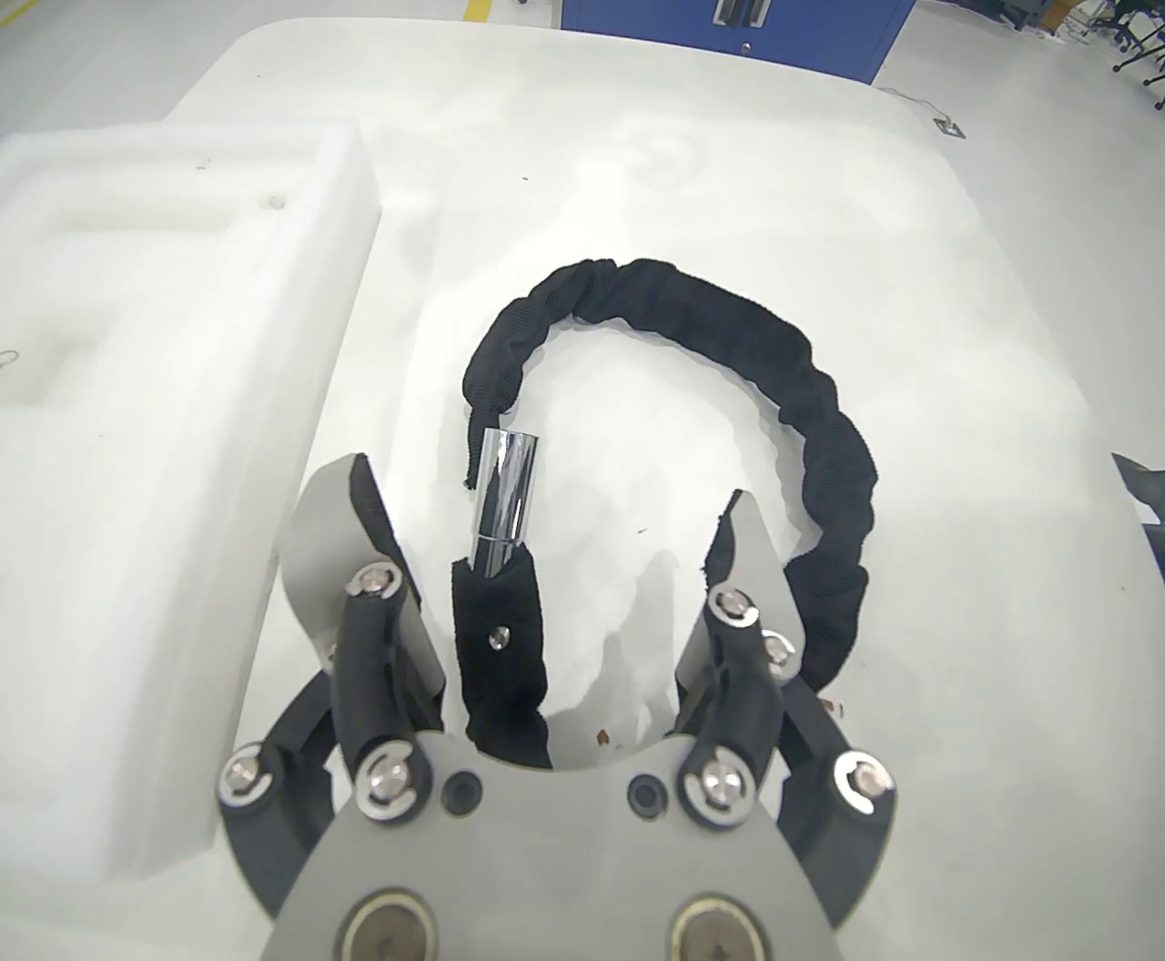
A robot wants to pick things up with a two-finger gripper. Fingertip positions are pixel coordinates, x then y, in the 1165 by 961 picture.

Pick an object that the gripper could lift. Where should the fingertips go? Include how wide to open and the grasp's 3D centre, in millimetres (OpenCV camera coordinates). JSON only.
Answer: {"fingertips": [[421, 612], [573, 601]], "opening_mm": 51, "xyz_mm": [-20, 40, 148]}

